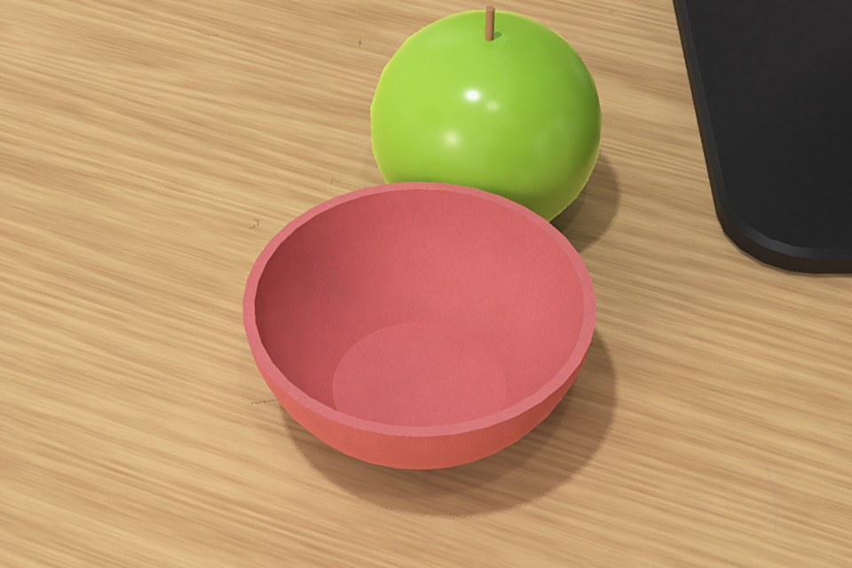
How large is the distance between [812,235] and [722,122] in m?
0.054

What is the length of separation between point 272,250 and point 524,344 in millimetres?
72

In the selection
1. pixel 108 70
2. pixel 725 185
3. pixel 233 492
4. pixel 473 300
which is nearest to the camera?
pixel 233 492

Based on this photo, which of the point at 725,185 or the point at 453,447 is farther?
the point at 725,185

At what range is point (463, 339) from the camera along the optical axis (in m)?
0.450

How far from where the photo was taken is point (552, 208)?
0.460 m

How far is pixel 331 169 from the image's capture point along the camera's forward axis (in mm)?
506

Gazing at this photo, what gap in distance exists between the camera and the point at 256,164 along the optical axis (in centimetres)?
50.7

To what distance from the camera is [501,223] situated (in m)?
0.443

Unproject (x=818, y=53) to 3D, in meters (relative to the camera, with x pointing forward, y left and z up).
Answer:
(0.532, -0.128, 0.075)

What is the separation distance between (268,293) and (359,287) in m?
0.034

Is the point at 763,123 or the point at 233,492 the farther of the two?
the point at 763,123

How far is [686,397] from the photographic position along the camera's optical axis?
0.441 meters

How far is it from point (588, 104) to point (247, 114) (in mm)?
124

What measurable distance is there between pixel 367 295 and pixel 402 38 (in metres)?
0.133

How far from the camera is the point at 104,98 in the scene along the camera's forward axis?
20.85 inches

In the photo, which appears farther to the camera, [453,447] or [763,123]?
[763,123]

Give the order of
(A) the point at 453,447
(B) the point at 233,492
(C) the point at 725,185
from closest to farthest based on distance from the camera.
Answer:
(A) the point at 453,447 → (B) the point at 233,492 → (C) the point at 725,185

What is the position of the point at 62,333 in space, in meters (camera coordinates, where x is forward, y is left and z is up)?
(0.457, 0.101, -0.014)

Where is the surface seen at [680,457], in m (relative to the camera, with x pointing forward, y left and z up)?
(0.427, -0.066, -0.045)

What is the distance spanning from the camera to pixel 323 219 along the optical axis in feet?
1.441

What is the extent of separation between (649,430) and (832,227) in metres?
0.090

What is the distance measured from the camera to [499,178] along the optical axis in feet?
1.460
